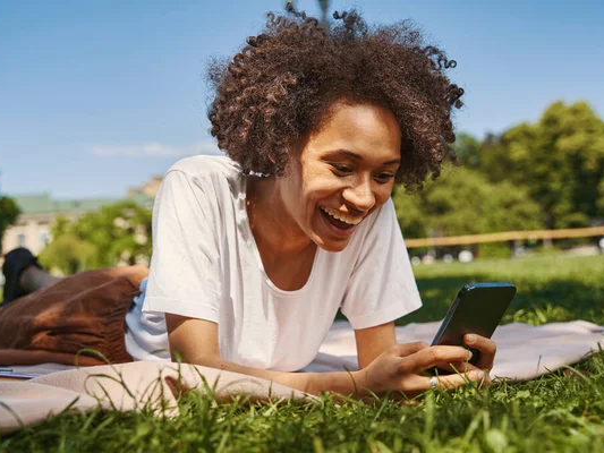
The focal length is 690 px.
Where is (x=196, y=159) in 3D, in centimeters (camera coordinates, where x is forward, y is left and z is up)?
(301, 46, 29)

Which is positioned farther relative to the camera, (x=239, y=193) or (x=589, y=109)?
(x=589, y=109)

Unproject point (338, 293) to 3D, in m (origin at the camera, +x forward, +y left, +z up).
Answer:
(3.21, -0.17, -0.31)

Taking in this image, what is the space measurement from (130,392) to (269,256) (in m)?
1.19

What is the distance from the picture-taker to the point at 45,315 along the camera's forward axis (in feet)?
12.5

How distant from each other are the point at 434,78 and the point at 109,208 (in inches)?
1738

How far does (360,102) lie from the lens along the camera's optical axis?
2.64m

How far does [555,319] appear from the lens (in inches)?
199

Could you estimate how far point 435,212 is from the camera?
163ft

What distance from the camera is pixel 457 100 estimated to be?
3.06 metres

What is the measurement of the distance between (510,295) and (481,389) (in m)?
0.40

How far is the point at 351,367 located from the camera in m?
3.64

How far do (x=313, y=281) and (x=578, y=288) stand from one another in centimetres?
520

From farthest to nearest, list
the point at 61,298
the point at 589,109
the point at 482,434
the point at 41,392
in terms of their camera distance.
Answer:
the point at 589,109
the point at 61,298
the point at 41,392
the point at 482,434

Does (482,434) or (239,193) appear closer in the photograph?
(482,434)

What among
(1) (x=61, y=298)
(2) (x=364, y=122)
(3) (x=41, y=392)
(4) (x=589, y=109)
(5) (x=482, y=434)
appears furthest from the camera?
(4) (x=589, y=109)

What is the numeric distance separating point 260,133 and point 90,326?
61.6 inches

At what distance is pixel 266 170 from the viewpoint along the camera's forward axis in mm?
2890

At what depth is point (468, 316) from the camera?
2477mm

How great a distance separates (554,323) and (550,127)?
47040mm

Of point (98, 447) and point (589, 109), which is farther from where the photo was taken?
point (589, 109)

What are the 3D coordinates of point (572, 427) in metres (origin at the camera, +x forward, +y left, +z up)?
(1.70, -0.66, -0.49)

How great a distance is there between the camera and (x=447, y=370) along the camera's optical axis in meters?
2.46
